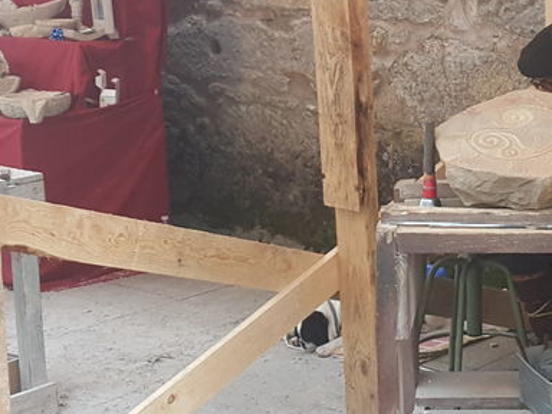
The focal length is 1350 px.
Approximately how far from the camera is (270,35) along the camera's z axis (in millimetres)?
6648

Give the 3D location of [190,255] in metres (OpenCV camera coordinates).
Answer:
(-0.24, 0.13, 3.91)

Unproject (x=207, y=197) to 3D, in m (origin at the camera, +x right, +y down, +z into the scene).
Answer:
(-0.35, -0.05, 7.18)

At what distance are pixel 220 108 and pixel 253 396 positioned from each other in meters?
2.43

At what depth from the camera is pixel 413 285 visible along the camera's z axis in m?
3.86

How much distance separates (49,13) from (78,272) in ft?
4.07

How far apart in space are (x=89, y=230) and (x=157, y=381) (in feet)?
5.37

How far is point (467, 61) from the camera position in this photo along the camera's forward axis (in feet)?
18.7

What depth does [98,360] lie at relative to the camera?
17.8 feet

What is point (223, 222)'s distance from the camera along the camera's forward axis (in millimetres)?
7133

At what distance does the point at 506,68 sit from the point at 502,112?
81.0 inches

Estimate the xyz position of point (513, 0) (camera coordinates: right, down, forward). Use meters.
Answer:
(0.98, -0.85, 5.48)

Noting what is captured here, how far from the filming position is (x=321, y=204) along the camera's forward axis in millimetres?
6424

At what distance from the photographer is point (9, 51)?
21.3ft

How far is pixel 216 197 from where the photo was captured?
7135 mm

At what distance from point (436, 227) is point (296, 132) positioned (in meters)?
3.40

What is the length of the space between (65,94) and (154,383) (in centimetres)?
164

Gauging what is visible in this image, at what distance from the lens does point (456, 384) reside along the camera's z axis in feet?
12.5
